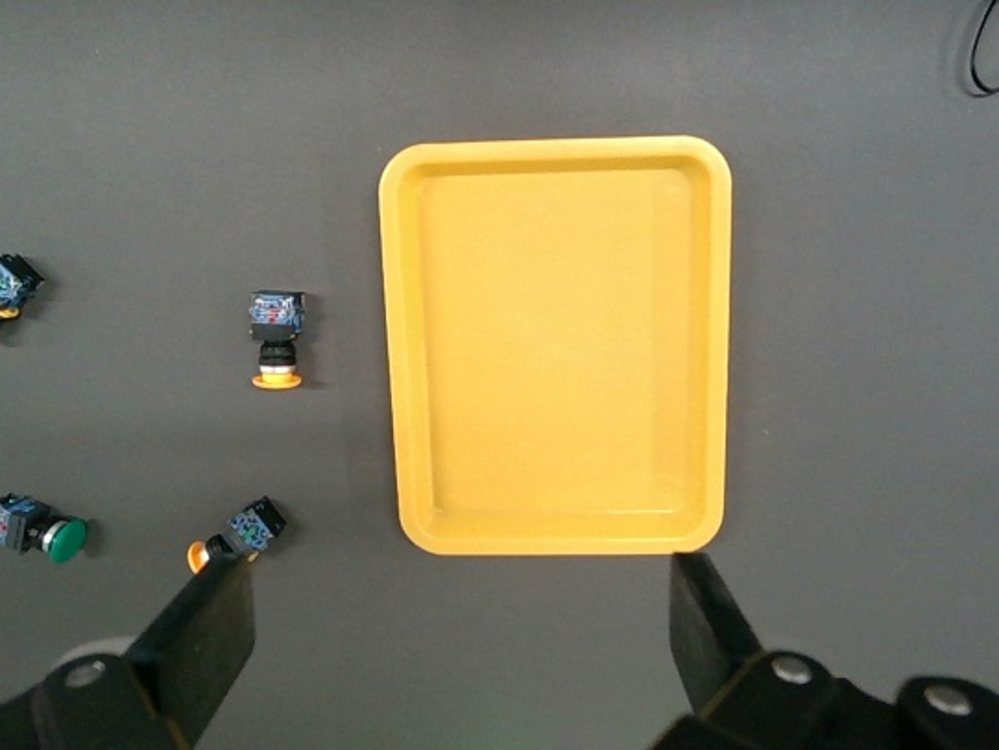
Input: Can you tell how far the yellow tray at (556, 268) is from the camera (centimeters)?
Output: 57.4 cm
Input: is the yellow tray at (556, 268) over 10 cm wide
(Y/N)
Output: Y
